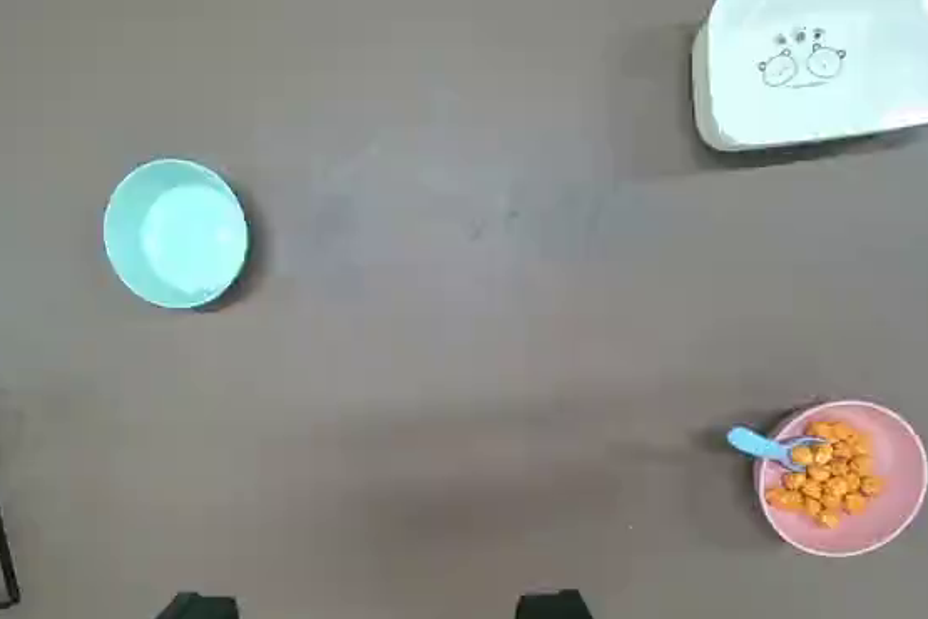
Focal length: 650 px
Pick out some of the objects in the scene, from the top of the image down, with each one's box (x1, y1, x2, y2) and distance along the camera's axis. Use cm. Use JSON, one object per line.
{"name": "turquoise bowl", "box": [104, 159, 249, 310], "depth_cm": 56.9}
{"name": "pink bowl", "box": [756, 402, 928, 557], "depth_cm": 54.5}
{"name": "light blue spoon", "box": [727, 427, 824, 472], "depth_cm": 50.7}
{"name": "orange snack ball", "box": [789, 445, 813, 467], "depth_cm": 56.1}
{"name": "orange snack ball", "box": [849, 457, 873, 477], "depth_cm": 56.4}
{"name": "orange snack ball", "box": [859, 475, 885, 497], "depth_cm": 56.1}
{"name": "orange snack ball", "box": [843, 492, 868, 514], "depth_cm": 56.7}

